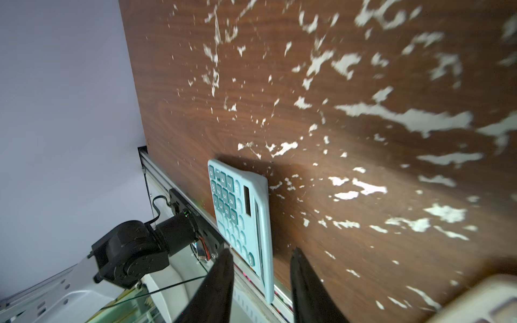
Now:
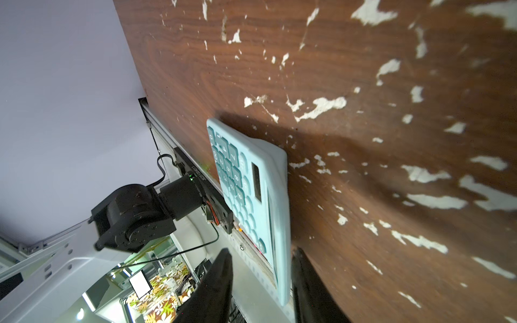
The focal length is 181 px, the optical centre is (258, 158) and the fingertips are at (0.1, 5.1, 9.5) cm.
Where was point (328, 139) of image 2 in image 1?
[291, 166]
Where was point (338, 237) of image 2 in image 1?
[306, 238]
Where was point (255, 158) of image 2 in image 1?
[246, 181]
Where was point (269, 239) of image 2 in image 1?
[257, 250]
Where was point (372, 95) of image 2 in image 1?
[309, 140]
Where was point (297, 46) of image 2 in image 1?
[270, 115]
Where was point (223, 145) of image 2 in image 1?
[221, 177]
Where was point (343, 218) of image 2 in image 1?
[307, 221]
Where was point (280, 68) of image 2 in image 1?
[261, 126]
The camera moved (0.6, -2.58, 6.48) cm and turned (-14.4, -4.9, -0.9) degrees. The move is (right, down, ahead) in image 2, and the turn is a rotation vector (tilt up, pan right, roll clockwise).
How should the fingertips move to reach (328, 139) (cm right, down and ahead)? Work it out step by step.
Same point in image 1: (291, 166)
Lens distortion: small
With the camera's turn undone = (291, 166) rotated by (14.4, 4.9, 0.9) degrees = (308, 120)
Parallax in x = 308 - 328 = -20 px
Pixels from centre = 308 - 258 = 50 px
Depth = (focal length * move right - pixels from centre * move ahead) / parallax = (181 * 0.6 - 50 * 6.48) / (-20) = (108.6 - 324) / (-20) = -215.4 / (-20) = 10.8 cm
Right of the camera = (x - centre x) * depth / focal length = (328 - 258) * 10.8 / 181 = 4.2 cm
Down from the camera = (y - centre y) * depth / focal length = (139 - 158) * 10.8 / 181 = -1.1 cm
Offset = (right, down, depth) - fingertips = (4.2, -1.1, 10.8) - (0.1, 5.1, 9.5) = (4.1, -6.2, 1.3) cm
Between the fingers? no
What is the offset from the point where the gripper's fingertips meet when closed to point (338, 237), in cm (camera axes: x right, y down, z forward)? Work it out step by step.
Same point in image 1: (306, 238)
Lens distortion: small
With the camera's turn undone = (306, 238) rotated by (14.4, 4.9, 0.9) degrees = (318, 190)
Parallax in y = 190 - 237 = -47 px
Pixels from centre = 190 - 158 = 32 px
Depth = (focal length * move down - pixels from centre * move ahead) / parallax = (181 * (-2.58) - 32 * 6.48) / (-47) = (-466.98 - 207.36) / (-47) = -674.34 / (-47) = 14.3 cm
Right of the camera ≈ 6.3 cm
Down from the camera ≈ 5.8 cm
Offset = (right, down, depth) - fingertips = (6.3, 5.8, 14.3) - (0.1, 5.1, 9.5) = (6.2, 0.7, 4.8) cm
Between the fingers? no
